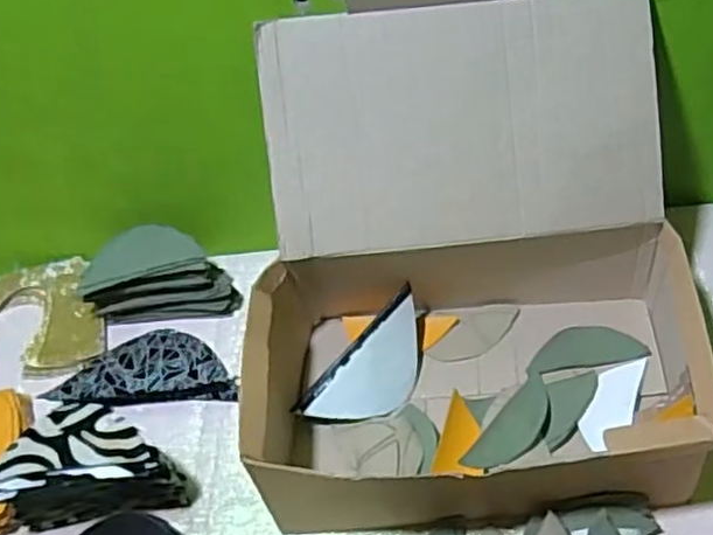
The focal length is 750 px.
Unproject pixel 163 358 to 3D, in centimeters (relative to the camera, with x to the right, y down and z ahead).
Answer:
(-16.4, 7.9, 69.0)

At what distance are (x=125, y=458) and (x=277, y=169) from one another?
241 mm

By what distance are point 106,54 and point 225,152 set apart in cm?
12.2

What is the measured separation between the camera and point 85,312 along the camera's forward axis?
2.491 ft

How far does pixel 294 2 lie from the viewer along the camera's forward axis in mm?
588

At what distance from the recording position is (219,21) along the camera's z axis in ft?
1.999

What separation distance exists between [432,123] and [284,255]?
0.160m

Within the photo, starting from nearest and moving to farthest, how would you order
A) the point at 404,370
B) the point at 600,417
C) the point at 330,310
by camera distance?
the point at 600,417, the point at 404,370, the point at 330,310

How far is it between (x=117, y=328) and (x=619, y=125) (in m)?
0.491

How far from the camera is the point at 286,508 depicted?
55.1 cm

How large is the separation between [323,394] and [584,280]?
0.250 metres

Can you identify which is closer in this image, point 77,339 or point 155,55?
point 155,55

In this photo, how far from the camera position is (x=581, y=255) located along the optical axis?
2.080 feet

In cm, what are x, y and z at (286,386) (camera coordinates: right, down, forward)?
(-5.4, 9.7, 63.0)

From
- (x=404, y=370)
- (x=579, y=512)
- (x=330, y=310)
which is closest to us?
(x=579, y=512)

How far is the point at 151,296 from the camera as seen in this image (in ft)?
2.405

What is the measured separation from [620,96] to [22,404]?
1.838 ft

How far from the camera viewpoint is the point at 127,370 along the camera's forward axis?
0.684m

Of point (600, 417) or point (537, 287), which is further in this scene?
point (537, 287)

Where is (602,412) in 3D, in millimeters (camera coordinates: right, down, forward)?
(199, 117, 582)

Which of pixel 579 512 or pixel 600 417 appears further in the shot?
pixel 600 417

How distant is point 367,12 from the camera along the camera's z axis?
0.586m

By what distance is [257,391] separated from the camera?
1.808 feet
